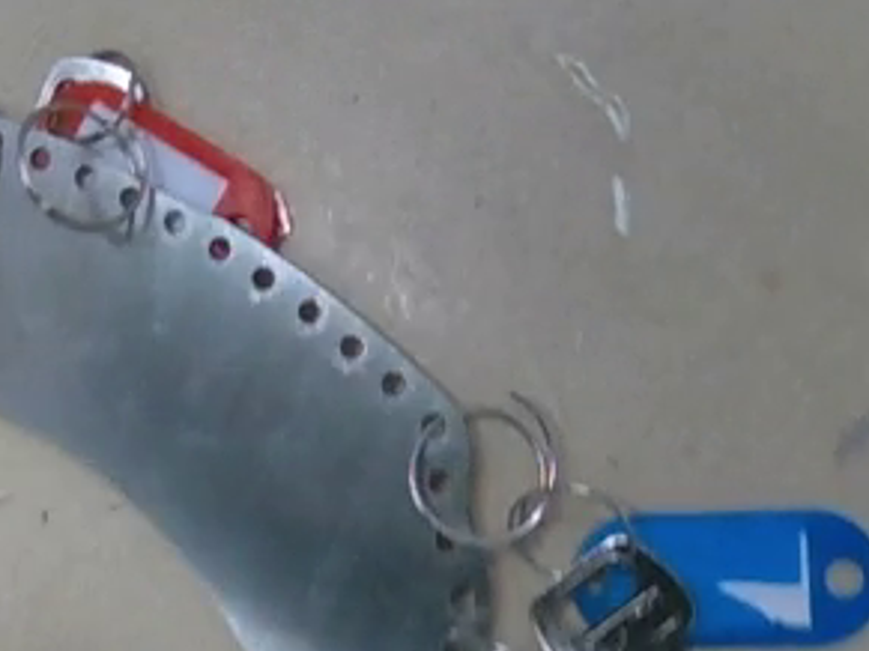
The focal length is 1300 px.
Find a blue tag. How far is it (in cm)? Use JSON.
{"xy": [751, 574], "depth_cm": 21.0}
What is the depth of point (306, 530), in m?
0.227
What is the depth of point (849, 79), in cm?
20.6
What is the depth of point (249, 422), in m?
0.228
